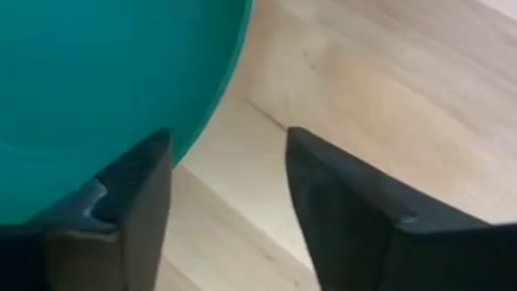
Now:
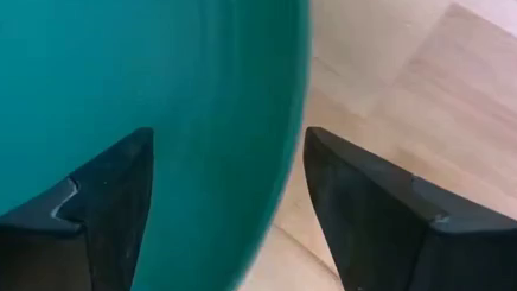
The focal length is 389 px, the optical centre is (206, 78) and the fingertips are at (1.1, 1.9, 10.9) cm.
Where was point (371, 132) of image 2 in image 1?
[312, 31]
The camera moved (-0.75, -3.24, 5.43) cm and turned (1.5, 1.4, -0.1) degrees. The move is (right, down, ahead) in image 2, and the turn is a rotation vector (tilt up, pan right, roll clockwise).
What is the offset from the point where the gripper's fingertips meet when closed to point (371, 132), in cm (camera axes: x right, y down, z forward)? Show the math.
Match in image 1: (312, 31)
Lens distortion: small
Corrected for the turn = (312, 31) rotated by (-1.5, -1.4, 0.1) degrees = (302, 42)
Disparity in y = 42 − 132 = -90 px
Pixels from centre = 42 − 78 = -36 px
Depth = (focal length × move down − pixels from centre × move ahead) / disparity = (389 × (-3.24) − (-36) × 5.43) / (-90) = (-1260.36 − (-195.48)) / (-90) = -1064.88 / (-90) = 11.8 cm
Right of the camera = (x − centre x) × depth / focal length = (371 − 206) × 11.8 / 389 = 5.0 cm
Down from the camera = (y − centre y) × depth / focal length = (132 − 78) × 11.8 / 389 = 1.6 cm
From the fingertips = (right, down, depth) − fingertips = (5.0, 1.6, 11.8) − (1.1, 1.9, 10.9) = (3.9, -0.3, 0.9) cm
If I closed now, would that point be between the fingertips? maybe
